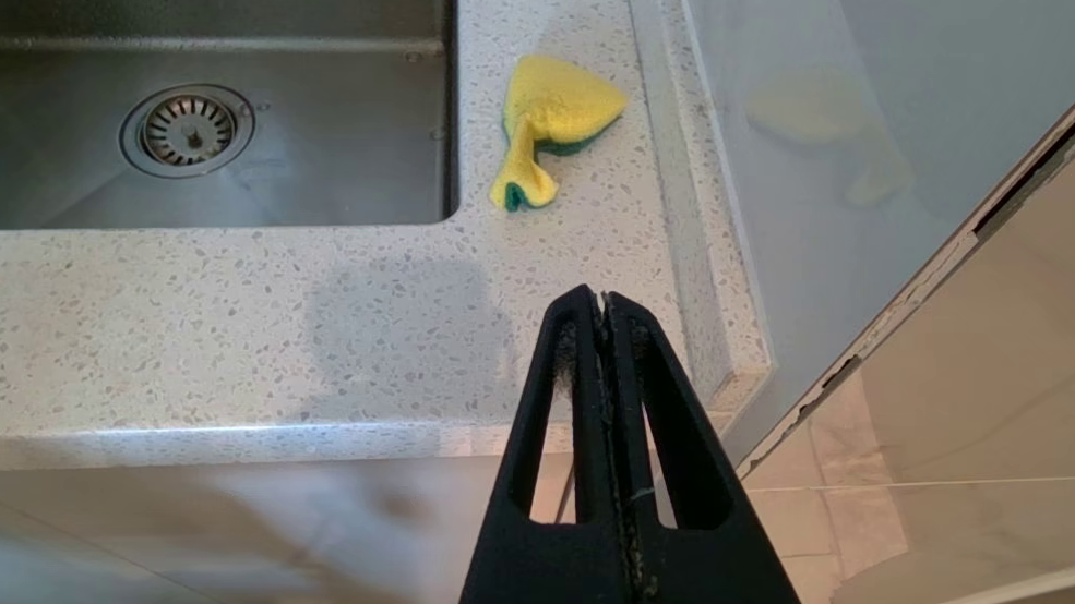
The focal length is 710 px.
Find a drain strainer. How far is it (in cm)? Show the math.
Pixel: (188, 130)
Endpoints: (121, 131), (252, 131)
Span in pixels = 252 − 121 = 131 px
True span ≈ 11.6 cm
Distance = focal length × true span / span in pixels = 710 × 11.6 / 131 = 62.9 cm
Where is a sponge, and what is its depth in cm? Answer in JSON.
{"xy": [566, 103], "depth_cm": 35.5}
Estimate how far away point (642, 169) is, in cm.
36.2
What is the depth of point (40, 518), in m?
0.357
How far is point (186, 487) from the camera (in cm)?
32.8
